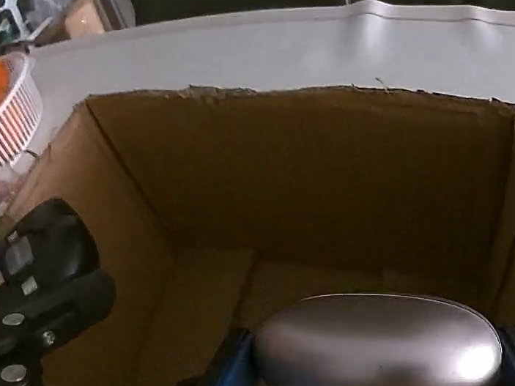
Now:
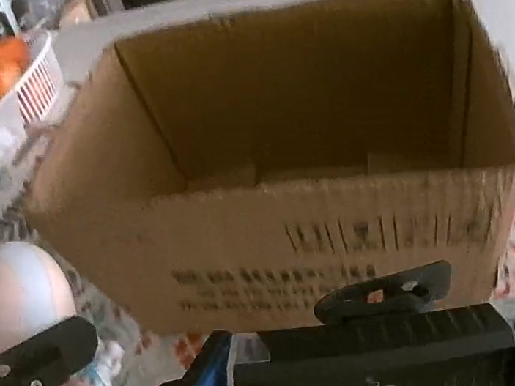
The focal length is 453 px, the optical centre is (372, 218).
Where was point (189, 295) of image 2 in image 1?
out of view
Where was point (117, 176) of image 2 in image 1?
hidden
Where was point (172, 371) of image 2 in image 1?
out of view
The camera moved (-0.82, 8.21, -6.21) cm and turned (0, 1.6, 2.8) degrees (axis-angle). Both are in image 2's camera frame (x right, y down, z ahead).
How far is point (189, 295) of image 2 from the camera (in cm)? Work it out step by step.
In image 1: out of view, so can't triangulate
Depth: about 23.2 cm
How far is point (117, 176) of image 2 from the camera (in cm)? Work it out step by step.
In image 1: hidden, so can't triangulate
Depth: about 26.1 cm
